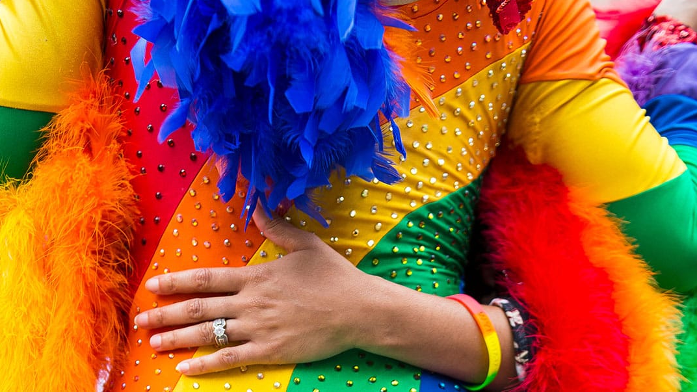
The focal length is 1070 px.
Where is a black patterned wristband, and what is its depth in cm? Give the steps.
Location: (519, 333)
Edge pixels: (510, 299), (524, 379)
Span in pixels = sqrt((524 - 510)^2 + (379 - 299)^2) = 81 px
Real span: about 6.4 cm
Distance from the camera = focal length * real span / span in pixels = 1070 * 6.4 / 81 = 84.5 cm
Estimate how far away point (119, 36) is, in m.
0.812
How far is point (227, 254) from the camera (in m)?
0.805
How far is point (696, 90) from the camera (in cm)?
93.2
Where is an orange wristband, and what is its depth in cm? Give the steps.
Location: (486, 335)
Edge pixels: (469, 296), (494, 379)
Span in pixels = sqrt((494 - 469)^2 + (379 - 296)^2) = 87 px
Real span: about 6.7 cm
Distance from the camera = focal length * real span / span in pixels = 1070 * 6.7 / 87 = 82.4 cm
